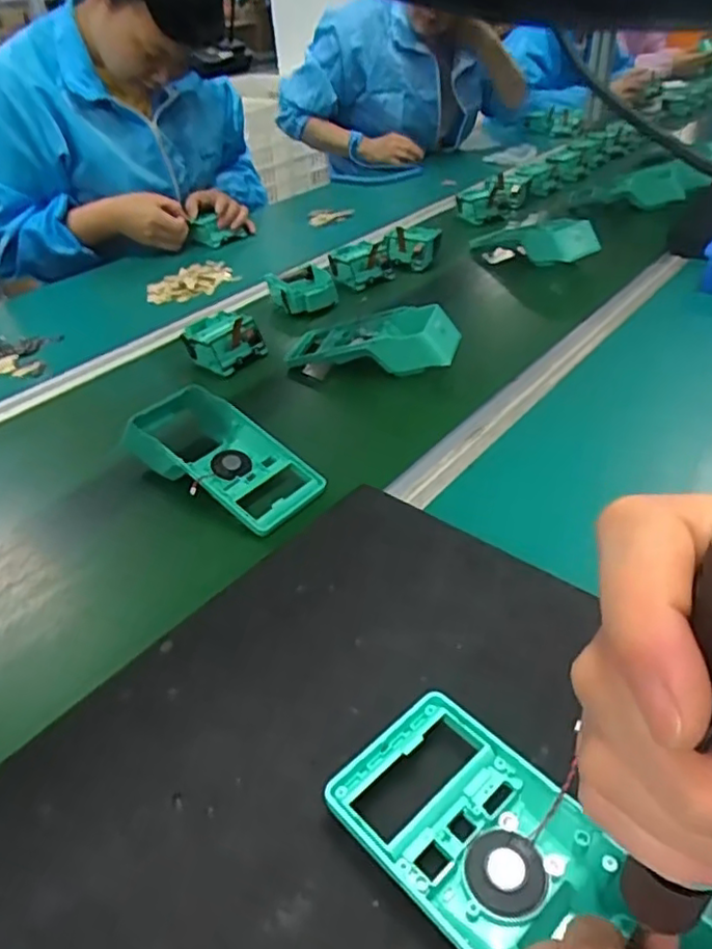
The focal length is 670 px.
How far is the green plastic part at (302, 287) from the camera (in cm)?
89.6
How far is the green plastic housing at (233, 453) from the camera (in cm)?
59.6
